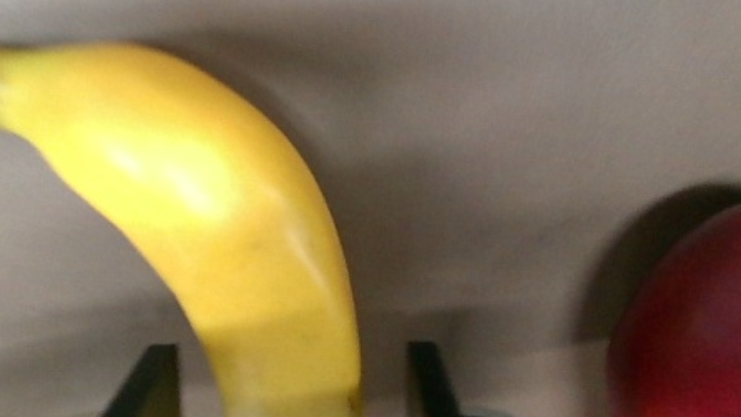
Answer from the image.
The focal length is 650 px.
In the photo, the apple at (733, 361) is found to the right of the gripper.
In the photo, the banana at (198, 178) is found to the left of the gripper.
